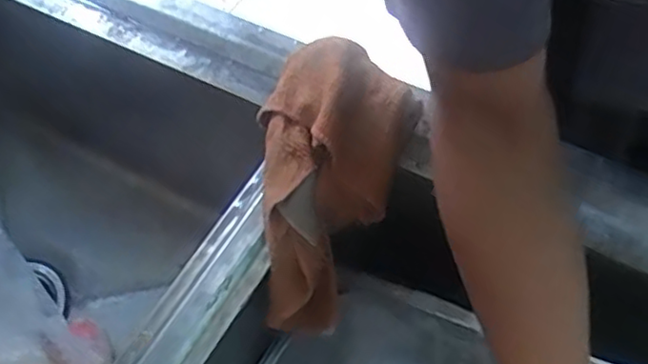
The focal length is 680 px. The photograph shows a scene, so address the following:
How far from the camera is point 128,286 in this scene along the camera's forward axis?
0.708 metres

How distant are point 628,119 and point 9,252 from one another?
0.529 m

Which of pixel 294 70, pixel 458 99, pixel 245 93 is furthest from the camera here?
pixel 245 93

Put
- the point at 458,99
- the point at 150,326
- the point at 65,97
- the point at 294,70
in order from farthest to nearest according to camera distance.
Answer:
the point at 65,97 > the point at 294,70 > the point at 150,326 > the point at 458,99

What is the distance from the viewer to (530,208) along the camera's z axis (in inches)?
14.42

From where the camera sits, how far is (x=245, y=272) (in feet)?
1.473

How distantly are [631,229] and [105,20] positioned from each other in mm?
452

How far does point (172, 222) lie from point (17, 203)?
0.202 meters

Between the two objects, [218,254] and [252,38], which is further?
[252,38]

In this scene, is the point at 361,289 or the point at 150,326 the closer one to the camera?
the point at 150,326

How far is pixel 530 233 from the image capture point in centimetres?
36.7

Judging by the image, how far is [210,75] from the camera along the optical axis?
0.550 metres

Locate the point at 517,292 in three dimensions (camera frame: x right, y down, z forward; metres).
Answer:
(0.106, 0.060, 0.372)

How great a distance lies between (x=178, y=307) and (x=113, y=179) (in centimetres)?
42.5

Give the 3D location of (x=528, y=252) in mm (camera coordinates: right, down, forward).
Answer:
(111, 39, 369)

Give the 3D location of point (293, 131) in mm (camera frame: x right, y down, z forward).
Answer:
(-20, -34, 463)

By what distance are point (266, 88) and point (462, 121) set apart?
225mm

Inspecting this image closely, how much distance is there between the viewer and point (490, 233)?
1.207 ft

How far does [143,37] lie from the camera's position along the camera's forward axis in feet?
1.882

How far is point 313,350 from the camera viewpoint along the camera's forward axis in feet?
1.796

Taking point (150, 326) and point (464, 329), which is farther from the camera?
point (464, 329)

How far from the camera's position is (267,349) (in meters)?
0.523

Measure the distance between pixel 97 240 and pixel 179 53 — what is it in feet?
1.000
